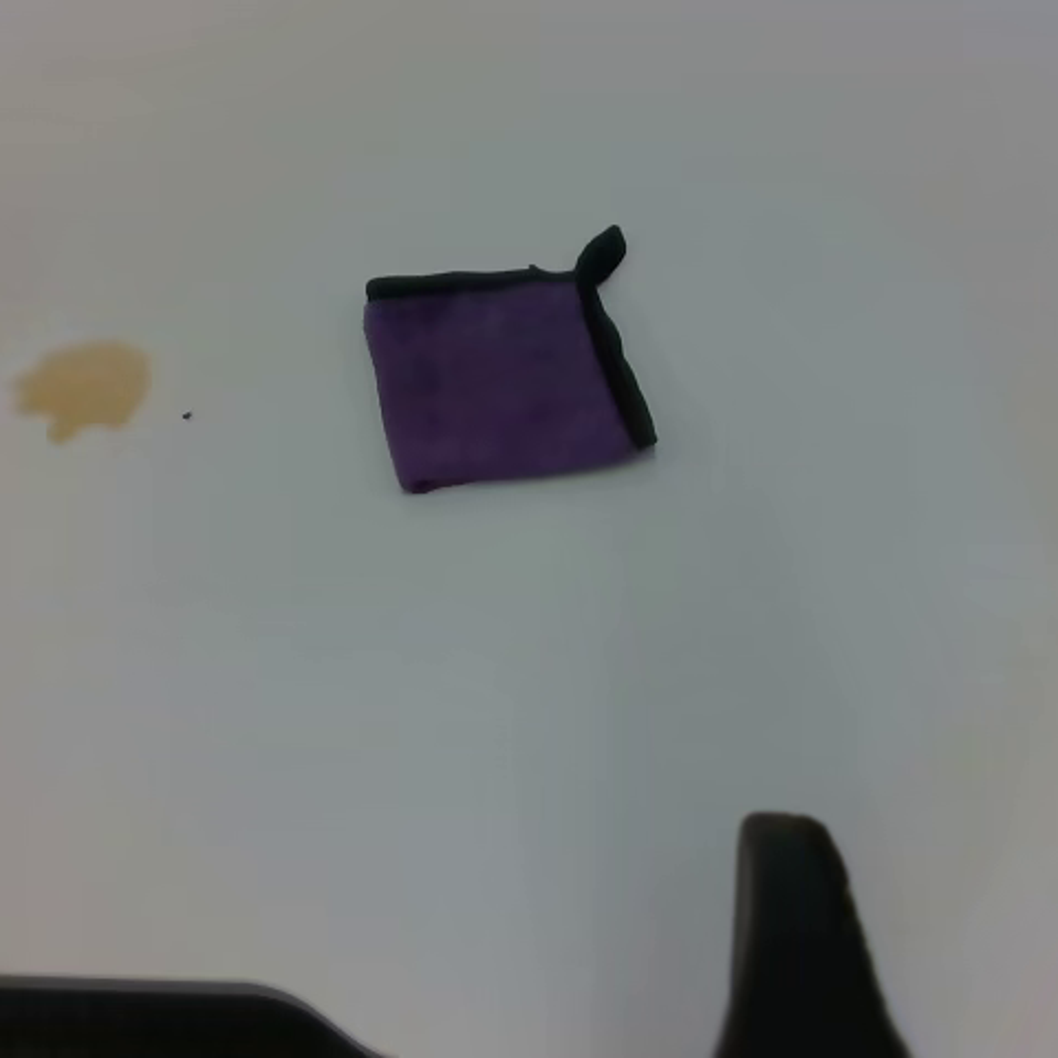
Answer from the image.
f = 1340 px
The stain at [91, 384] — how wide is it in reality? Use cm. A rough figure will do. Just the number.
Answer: 6
